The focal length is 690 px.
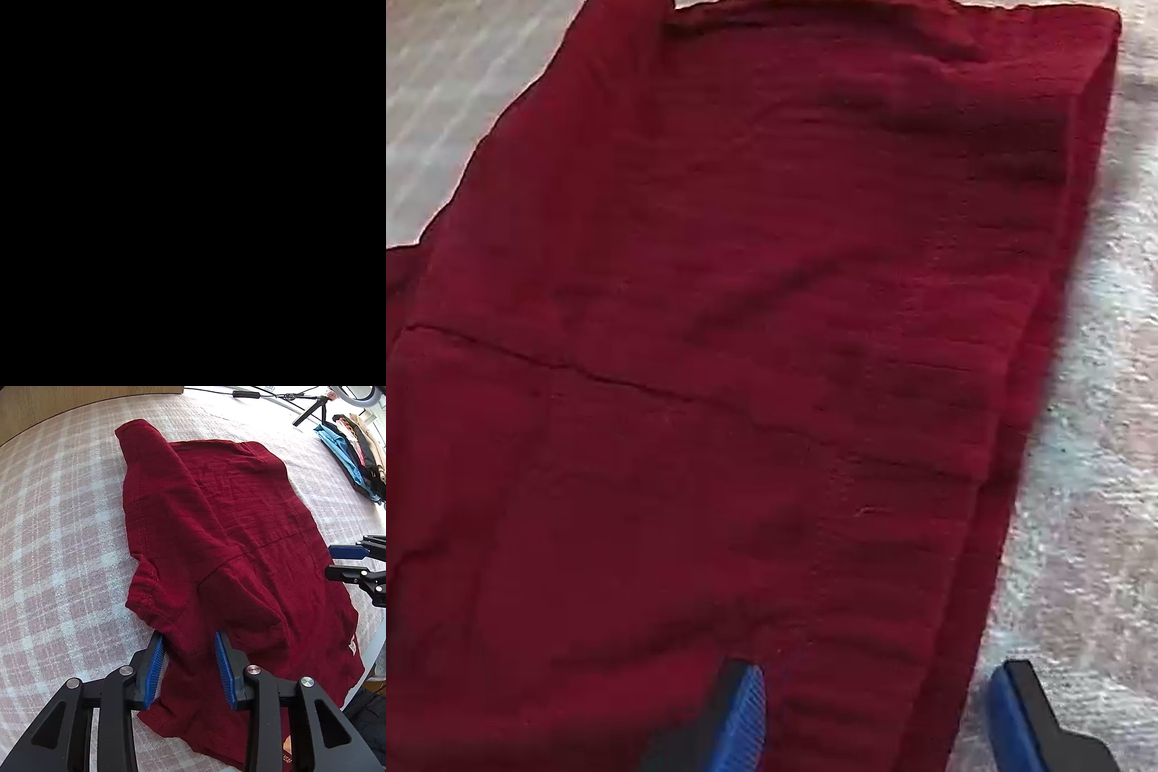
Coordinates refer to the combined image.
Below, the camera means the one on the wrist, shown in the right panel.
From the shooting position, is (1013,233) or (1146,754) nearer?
(1146,754)

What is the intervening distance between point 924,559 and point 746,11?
186 millimetres

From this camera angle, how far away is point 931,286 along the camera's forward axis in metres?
0.144

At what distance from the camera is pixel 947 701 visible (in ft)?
0.364

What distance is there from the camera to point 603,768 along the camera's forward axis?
12.8cm

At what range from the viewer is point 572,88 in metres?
0.200

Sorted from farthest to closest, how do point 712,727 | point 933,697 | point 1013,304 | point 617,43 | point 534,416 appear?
point 617,43 → point 534,416 → point 1013,304 → point 933,697 → point 712,727

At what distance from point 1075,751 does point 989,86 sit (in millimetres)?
147

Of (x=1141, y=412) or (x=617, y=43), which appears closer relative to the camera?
(x=1141, y=412)

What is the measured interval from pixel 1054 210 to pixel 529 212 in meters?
0.139

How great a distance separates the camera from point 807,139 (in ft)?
0.579

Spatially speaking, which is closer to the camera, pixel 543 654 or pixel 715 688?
pixel 715 688

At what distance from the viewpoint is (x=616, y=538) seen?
0.484 ft

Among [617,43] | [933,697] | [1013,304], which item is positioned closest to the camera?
[933,697]

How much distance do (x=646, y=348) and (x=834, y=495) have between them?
6.1 centimetres

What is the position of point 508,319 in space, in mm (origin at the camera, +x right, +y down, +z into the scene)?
(-71, -20, 178)

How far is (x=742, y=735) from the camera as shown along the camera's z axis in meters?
0.096

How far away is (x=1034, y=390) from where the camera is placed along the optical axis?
128 millimetres

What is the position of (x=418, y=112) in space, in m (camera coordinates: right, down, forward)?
(-0.179, -0.142, 0.299)

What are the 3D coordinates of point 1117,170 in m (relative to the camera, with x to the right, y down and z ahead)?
(0.077, -0.053, 0.141)

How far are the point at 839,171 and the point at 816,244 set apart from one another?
23mm

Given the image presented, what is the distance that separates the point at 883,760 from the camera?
0.109 metres

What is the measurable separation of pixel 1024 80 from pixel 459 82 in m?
0.265
